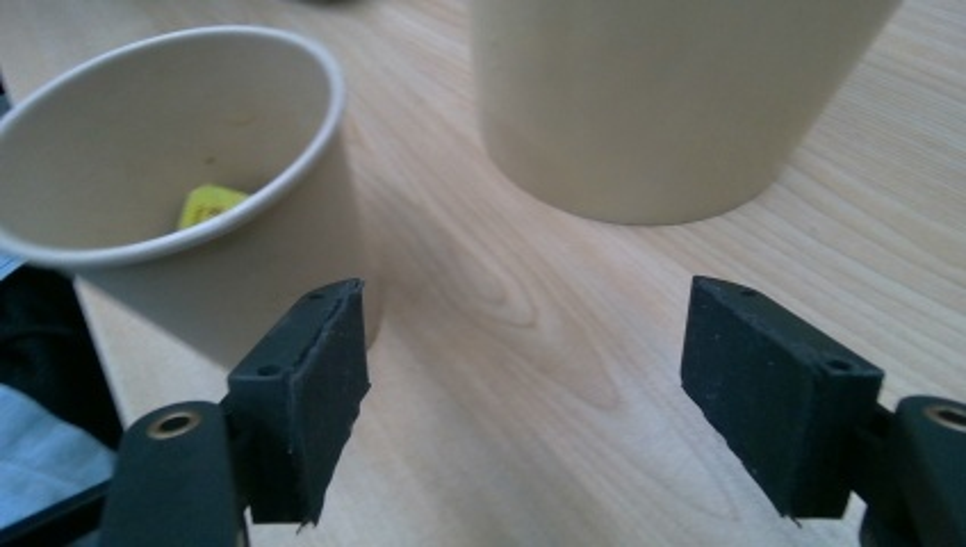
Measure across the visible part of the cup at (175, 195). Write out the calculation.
Real span ≈ 7.6 cm
Edge pixels: (155, 38), (196, 348)
Apparent span = √((196 - 155)² + (348 - 38)²) = 313 px
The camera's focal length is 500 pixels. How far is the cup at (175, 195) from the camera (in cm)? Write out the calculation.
Distance from the camera = focal length · real span / apparent span = 500 · 7.6 / 313 = 12.1 cm
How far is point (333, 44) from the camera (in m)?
0.273
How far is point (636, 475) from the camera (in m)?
0.133
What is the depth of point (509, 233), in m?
0.186
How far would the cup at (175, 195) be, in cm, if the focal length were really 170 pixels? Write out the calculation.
Distance from the camera = focal length · real span / apparent span = 170 · 7.6 / 313 = 4.1 cm
